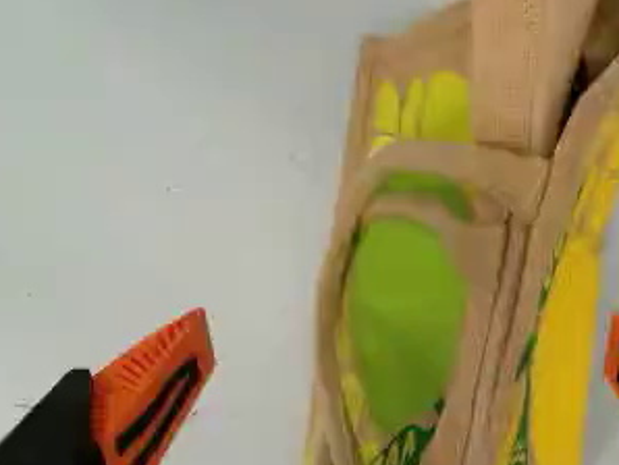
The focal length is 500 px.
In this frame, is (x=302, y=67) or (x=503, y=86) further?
(x=302, y=67)

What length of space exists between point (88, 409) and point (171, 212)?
1.194 feet

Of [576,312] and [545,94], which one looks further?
[576,312]

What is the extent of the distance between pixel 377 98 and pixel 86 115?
10.66 inches

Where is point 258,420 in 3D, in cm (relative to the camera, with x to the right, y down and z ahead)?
(-4.5, 17.8, 49.3)

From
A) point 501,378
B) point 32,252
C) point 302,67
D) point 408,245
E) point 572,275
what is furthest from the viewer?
point 32,252

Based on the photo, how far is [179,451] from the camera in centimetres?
51.1

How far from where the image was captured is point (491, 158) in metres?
0.167

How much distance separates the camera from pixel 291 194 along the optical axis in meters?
0.468

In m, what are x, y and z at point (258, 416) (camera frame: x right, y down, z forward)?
(-0.045, 0.174, 0.493)

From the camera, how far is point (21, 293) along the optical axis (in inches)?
20.75

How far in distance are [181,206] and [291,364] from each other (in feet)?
0.586

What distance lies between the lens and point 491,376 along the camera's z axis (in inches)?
7.43

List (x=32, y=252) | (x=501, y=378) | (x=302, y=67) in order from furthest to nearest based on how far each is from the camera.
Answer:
(x=32, y=252), (x=302, y=67), (x=501, y=378)

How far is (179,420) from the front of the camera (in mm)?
170

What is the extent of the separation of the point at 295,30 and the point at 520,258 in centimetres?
35.4

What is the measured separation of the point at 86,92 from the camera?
0.497 metres

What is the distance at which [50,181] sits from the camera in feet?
1.677

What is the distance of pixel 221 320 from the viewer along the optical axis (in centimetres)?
49.2

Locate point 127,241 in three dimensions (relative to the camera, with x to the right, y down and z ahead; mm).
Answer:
(-164, 8, 502)

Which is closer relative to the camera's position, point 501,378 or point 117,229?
point 501,378

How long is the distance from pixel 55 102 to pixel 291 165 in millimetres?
224

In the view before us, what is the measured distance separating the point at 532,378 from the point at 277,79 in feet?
1.113
